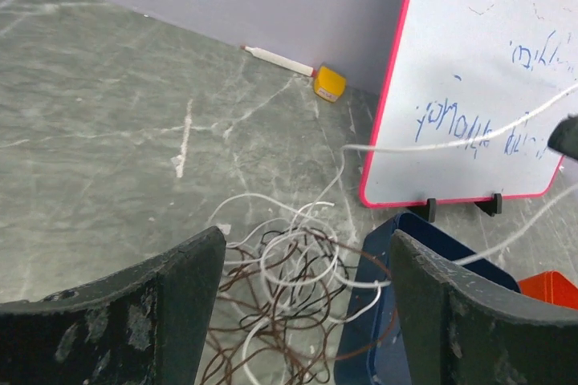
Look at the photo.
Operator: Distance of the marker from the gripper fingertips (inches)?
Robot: approximately 15.4 inches
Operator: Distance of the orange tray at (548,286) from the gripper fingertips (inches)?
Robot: approximately 16.9 inches
